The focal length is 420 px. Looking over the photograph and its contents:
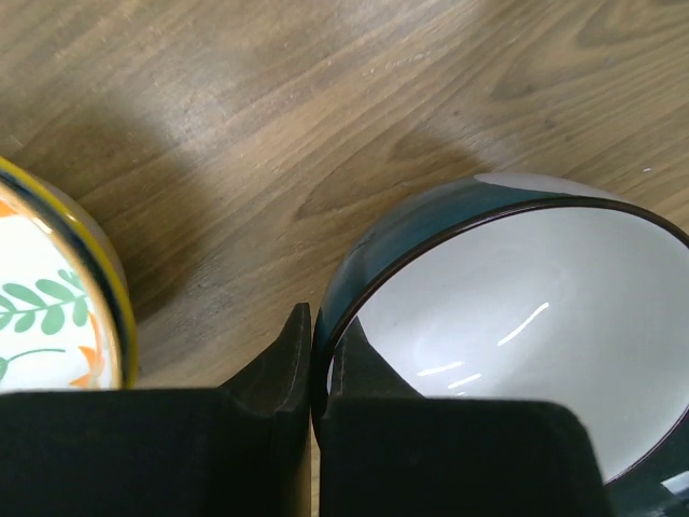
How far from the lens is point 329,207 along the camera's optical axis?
0.17m

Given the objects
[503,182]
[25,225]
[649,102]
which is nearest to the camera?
[503,182]

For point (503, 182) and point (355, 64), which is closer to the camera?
point (503, 182)

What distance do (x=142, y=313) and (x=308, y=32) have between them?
0.435 feet

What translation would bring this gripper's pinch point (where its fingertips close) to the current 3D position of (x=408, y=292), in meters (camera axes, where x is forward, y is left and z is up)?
(0.009, -0.029, 0.008)

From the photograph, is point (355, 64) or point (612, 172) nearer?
point (355, 64)

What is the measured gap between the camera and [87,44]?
14.6 centimetres

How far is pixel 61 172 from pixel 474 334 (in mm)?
172

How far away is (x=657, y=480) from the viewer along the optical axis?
5.31 inches

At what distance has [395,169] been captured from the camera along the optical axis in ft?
0.55

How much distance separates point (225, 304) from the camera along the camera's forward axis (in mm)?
183

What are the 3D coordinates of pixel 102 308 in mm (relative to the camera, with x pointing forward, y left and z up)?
(110, 64, -12)

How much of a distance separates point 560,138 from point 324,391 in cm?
14.0

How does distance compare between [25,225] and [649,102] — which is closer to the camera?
[25,225]

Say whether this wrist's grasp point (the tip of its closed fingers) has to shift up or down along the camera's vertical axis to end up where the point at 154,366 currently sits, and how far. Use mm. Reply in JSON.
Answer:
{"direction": "down", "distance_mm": 28}

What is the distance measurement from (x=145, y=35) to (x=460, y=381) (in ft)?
0.57

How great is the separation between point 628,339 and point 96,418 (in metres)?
0.16

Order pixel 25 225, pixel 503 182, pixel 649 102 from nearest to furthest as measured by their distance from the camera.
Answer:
pixel 503 182
pixel 25 225
pixel 649 102

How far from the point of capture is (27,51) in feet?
0.48

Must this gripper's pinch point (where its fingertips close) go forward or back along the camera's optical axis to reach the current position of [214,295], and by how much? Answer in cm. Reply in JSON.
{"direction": "forward", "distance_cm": 3.2}

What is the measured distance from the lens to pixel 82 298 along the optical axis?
0.15 meters

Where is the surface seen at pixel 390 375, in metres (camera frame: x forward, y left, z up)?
(0.086, -0.009, -0.023)

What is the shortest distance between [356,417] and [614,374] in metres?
0.15

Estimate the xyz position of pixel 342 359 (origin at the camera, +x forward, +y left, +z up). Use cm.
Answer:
(9.5, 0.1, -2.1)

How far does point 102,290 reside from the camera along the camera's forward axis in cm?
11.1

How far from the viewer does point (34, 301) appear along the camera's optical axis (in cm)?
15.4

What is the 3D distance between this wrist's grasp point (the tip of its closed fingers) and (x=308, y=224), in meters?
0.04
